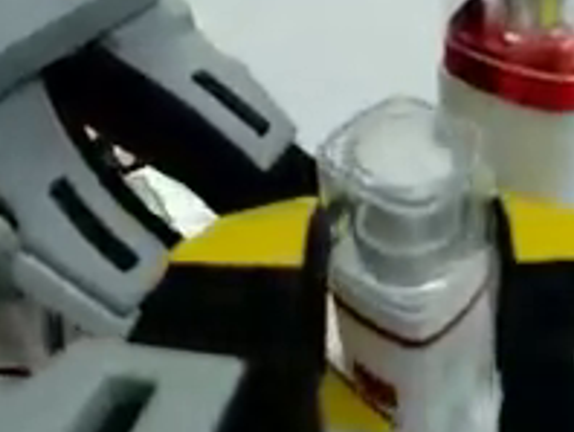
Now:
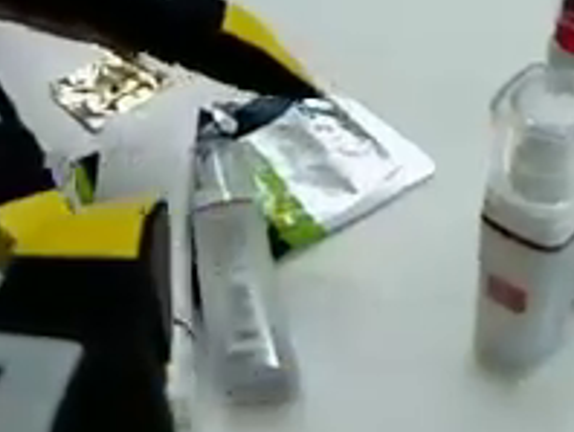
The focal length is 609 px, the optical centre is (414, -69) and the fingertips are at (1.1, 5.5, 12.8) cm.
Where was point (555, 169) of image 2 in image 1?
[416, 243]
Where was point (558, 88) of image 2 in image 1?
[435, 136]
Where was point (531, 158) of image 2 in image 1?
[381, 230]
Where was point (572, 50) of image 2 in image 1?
[471, 82]
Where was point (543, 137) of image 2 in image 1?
[391, 205]
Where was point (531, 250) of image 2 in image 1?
[396, 345]
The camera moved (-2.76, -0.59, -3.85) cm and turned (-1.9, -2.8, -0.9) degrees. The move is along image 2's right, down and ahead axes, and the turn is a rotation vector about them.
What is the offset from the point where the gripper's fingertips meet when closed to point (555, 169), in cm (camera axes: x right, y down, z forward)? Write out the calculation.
Same point in image 1: (416, 243)
Lens distortion: too large to triangulate
Estimated depth ≈ 14.1 cm
Right of the camera ≈ 3.5 cm
Down from the camera ≈ 6.0 cm
Offset = (right, down, depth) - fingertips = (3.5, 6.0, 14.1) - (1.1, 5.5, 12.8) = (2.4, 0.5, 1.3) cm
Between the fingers? maybe
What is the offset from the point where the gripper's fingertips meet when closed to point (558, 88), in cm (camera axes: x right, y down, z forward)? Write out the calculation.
Same point in image 1: (435, 136)
Lens distortion: small
Without the rotation = (435, 136) rotated by (1.9, 2.8, 0.9) degrees = (461, 115)
Shift in x = 461 - 558 = -97 px
Pixels from centre = 461 - 414 = 47 px
Depth = (focal length · move right - pixels from centre · move ahead) / shift = (609 · (-2.76) - 47 · (-3.85)) / (-97) = (-1680.84 - (-180.95)) / (-97) = -1499.89 / (-97) = 15.5 cm
Right of the camera ≈ 3.8 cm
Down from the camera ≈ 4.2 cm
Offset = (right, down, depth) - fingertips = (3.8, 4.2, 15.5) - (1.1, 5.5, 12.8) = (2.7, -1.3, 2.7) cm
Between the fingers? no
